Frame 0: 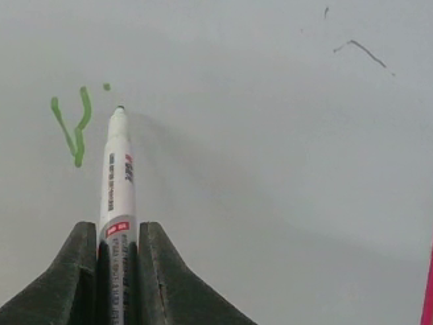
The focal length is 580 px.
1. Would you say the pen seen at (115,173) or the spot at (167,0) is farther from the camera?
The more distant is the spot at (167,0).
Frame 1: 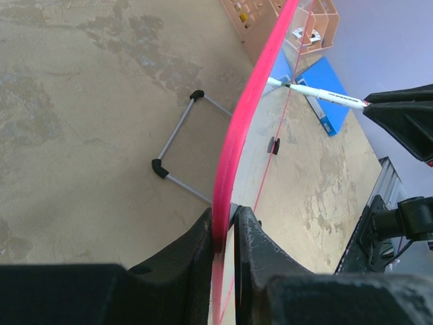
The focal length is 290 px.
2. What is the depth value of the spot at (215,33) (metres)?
It's about 0.521 meters away.
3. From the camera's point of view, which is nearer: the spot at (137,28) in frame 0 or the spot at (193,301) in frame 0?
The spot at (193,301) in frame 0 is the nearer one.
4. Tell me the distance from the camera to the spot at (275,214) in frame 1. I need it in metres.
Close to 0.466 meters.
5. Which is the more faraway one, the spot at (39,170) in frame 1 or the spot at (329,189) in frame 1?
The spot at (329,189) in frame 1, by depth.
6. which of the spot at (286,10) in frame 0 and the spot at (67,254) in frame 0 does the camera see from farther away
The spot at (286,10) in frame 0 is the more distant one.
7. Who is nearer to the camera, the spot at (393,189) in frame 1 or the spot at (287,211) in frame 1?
The spot at (287,211) in frame 1, I think.
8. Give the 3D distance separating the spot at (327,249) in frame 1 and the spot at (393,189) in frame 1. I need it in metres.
About 0.432 meters, straight-line.
